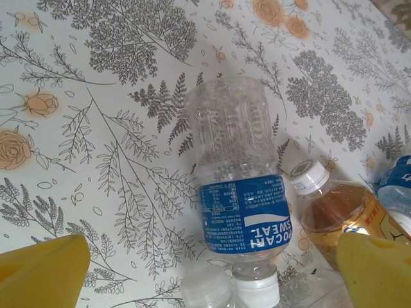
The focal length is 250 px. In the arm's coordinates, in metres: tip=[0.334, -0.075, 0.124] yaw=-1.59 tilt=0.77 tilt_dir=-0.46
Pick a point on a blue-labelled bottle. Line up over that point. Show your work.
Blue-labelled bottle: pixel (241, 212)
Where the gripper would land: (156, 229)
Offset right in the picture ≈ 0.041 m
Offset up in the picture ≈ 0.013 m
Picture right, in the arm's axes = (cos(yaw), sin(yaw)) = (cos(-1.59), sin(-1.59)) = (-0.019, -1.000)
Picture up, in the arm's axes = (-sin(yaw), cos(yaw)) = (1.000, -0.019)
Move = offset right × picture right + offset up × picture up = 0.041 × (-0.019, -1.000) + 0.013 × (1.000, -0.019) = (0.012, -0.041) m
Target = tip + move = (0.334, -0.075) + (0.012, -0.041) = (0.346, -0.116) m
Length of the move = √(0.012² + (-0.041)²) = 0.043 m
Lined up to begin with (within 0.02 m)? 0.043 ≥ 0.02, so no
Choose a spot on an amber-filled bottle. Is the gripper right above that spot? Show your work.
Amber-filled bottle: pixel (334, 215)
Where the gripper would land: (156, 229)
Offset right in the picture ≈ 0.130 m
Offset up in the picture ≈ 0.009 m
Picture right, in the arm's axes = (cos(yaw), sin(yaw)) = (cos(-1.59), sin(-1.59)) = (-0.019, -1.000)
Picture up, in the arm's axes = (-sin(yaw), cos(yaw)) = (1.000, -0.019)
Move = offset right × picture right + offset up × picture up = 0.130 × (-0.019, -1.000) + 0.009 × (1.000, -0.019) = (0.007, -0.130) m
Target = tip + move = (0.334, -0.075) + (0.007, -0.130) = (0.341, -0.205) m
Length of the move = √(0.007² + (-0.130)²) = 0.130 m
Lined up (within 0.02 m)? 0.130 ≥ 0.02, so no
